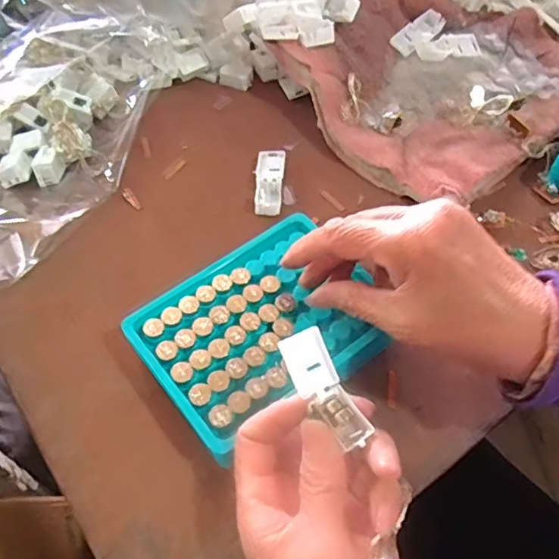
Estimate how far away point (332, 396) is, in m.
0.242
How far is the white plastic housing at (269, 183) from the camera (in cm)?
40.6
